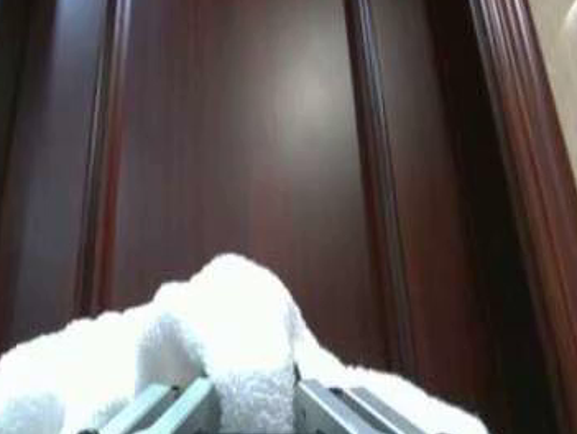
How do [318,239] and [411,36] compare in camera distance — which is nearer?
[318,239]

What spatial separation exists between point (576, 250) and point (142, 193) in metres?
0.541

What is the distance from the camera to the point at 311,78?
0.825 metres

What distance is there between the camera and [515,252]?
72.0 centimetres

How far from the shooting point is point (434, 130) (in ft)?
2.723

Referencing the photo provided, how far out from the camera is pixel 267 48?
32.65 inches

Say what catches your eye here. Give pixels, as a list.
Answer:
- towel [240,347]

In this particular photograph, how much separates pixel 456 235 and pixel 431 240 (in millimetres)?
37

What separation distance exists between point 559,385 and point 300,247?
0.322 meters

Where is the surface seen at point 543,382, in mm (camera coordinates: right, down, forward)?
(296, 145, 673)

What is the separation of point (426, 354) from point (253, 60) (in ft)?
1.313

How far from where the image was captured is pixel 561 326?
0.657 m

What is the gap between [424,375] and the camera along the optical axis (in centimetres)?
70.5

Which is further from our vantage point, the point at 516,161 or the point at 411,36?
the point at 411,36

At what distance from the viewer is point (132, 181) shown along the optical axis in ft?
2.338

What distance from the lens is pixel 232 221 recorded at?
72.5cm

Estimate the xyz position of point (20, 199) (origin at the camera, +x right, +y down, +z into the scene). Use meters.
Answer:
(-0.350, -0.017, 0.661)
